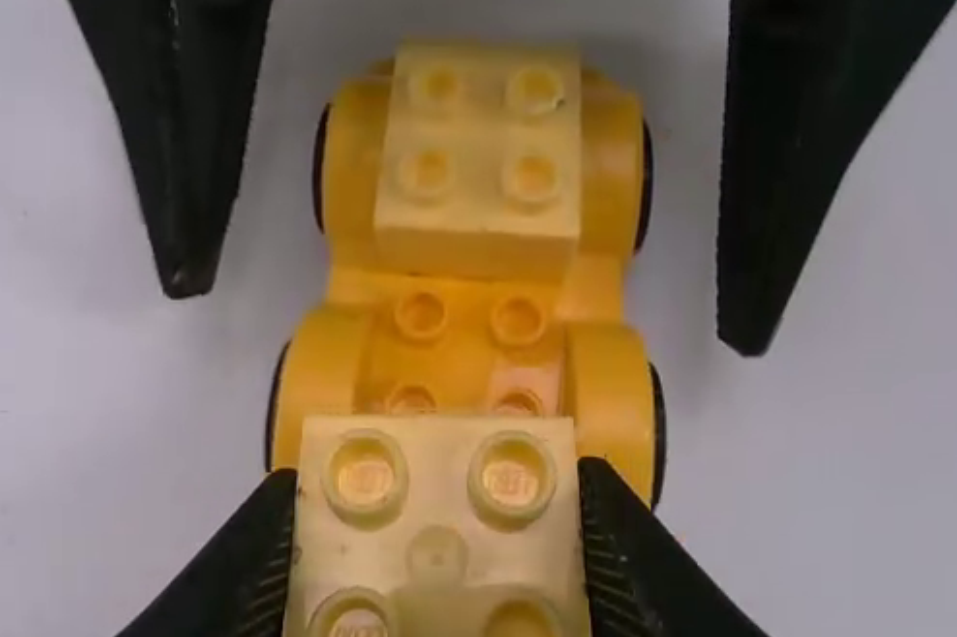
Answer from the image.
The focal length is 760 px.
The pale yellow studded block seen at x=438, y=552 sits 1.6 cm from the gripper's fingertips.
